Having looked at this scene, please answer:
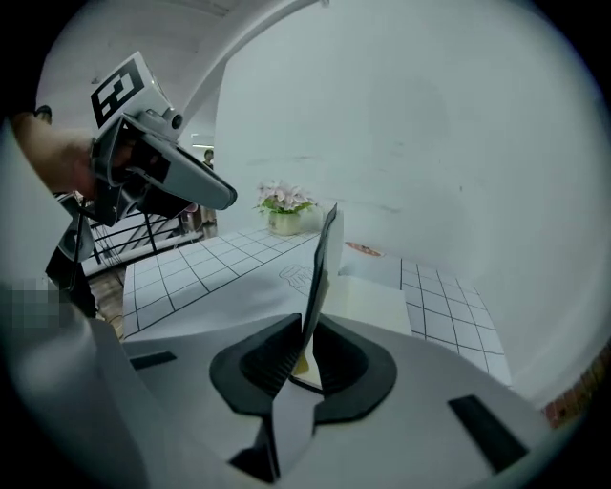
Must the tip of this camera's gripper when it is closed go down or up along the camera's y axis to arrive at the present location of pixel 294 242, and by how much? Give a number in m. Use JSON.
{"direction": "up", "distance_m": 0.055}

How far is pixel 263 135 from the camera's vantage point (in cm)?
66.1

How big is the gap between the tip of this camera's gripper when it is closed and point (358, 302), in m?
0.166

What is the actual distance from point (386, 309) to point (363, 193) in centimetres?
37.7

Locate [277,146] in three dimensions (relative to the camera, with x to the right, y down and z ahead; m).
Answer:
(-0.145, -0.472, 0.623)

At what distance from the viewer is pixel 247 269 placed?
1.026ft

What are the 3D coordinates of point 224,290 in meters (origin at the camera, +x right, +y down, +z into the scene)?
(-0.155, 0.091, 0.244)

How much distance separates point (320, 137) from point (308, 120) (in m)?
0.103

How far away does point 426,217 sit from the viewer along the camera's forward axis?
14.08 inches

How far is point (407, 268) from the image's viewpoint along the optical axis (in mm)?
364

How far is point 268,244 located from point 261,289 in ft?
0.672

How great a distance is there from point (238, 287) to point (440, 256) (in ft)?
1.821

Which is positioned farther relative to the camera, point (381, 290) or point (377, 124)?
point (377, 124)

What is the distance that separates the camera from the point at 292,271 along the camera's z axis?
0.324m

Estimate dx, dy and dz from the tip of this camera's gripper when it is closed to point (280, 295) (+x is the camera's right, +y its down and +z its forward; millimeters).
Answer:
(-42, 43, 145)

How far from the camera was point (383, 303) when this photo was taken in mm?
238

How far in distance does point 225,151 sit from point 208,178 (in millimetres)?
1170

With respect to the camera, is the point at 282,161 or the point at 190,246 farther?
the point at 282,161

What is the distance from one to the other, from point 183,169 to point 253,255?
0.298 m

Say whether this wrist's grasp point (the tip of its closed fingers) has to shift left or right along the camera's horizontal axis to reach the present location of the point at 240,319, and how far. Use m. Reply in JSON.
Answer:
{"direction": "left", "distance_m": 0.095}

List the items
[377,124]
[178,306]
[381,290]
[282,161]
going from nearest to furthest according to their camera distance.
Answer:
[178,306] → [381,290] → [377,124] → [282,161]

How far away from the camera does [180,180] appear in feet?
0.319

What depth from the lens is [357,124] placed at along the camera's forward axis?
0.399 metres

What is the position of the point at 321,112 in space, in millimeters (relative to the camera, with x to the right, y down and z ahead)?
(57, -517, 453)

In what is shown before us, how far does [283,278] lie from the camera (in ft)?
0.980

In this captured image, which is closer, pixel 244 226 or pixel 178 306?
pixel 178 306

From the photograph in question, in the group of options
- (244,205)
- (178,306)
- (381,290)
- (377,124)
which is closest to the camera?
(178,306)
